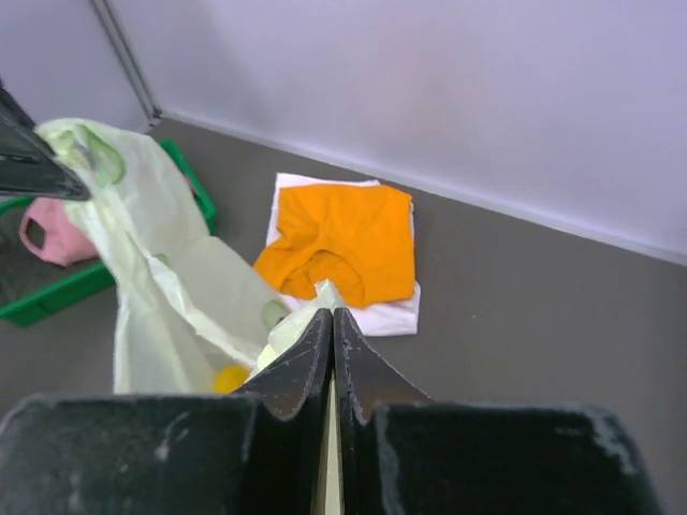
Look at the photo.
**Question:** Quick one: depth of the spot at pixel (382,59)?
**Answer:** Roughly 668 millimetres from the viewpoint.

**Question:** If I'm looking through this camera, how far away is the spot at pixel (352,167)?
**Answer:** Roughly 854 millimetres.

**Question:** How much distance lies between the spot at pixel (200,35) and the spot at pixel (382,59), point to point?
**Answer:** Best guess: 370 millimetres.

